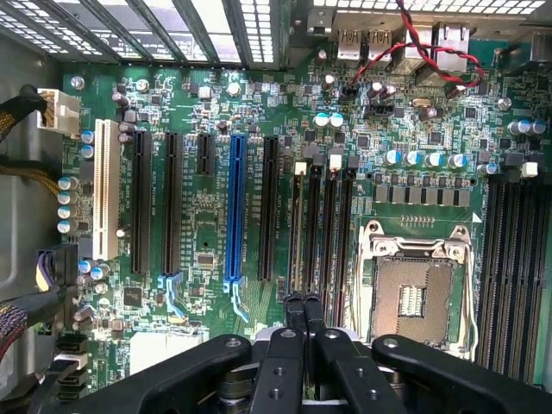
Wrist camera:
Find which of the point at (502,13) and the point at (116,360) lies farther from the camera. The point at (116,360), by depth.
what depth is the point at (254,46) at Close to 0.178 m.
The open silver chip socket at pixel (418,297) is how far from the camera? Depth: 0.218 m.
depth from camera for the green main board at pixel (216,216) The green main board at pixel (216,216) sits about 0.219 m away.
